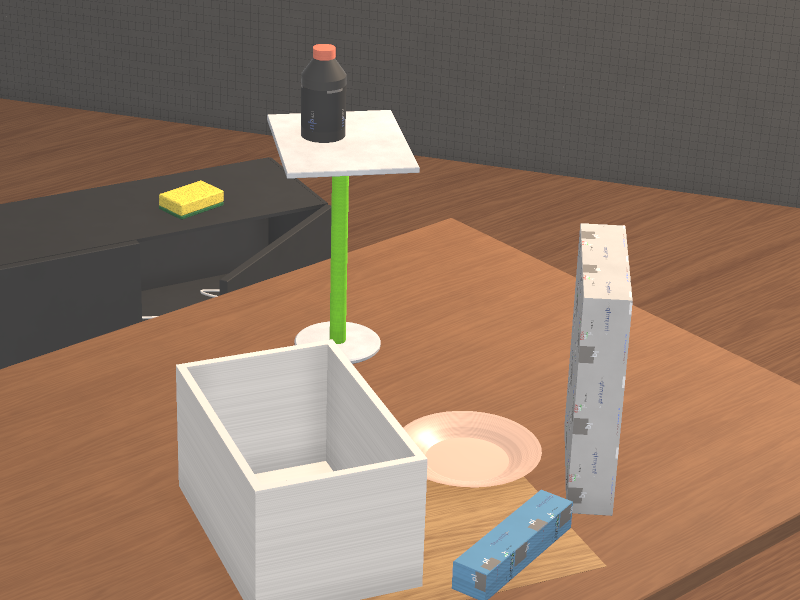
Going straight from the spot at pixel (25, 449) to the box near (597, 368) covers 2.4 ft.
Going straight from the plate near (474, 448) to the spot at pixel (366, 494) covers 1.3 ft.
Going straight from the spot at pixel (281, 471) to the bottle near (323, 97) covers 1.7 ft.
Going straight from the spot at pixel (168, 405) to the spot at pixel (498, 478) covers 1.5 ft.
Going straight from the spot at pixel (447, 183) to the spot at pixel (251, 397) covers 8.7 ft.
The spot at pixel (281, 471) lies at roughly 7.9 ft from the camera.
Relative to the camera, the spot at pixel (366, 494) sits at a depth of 6.9 ft.
The camera depth at the spot at pixel (498, 478) is 7.8 ft.
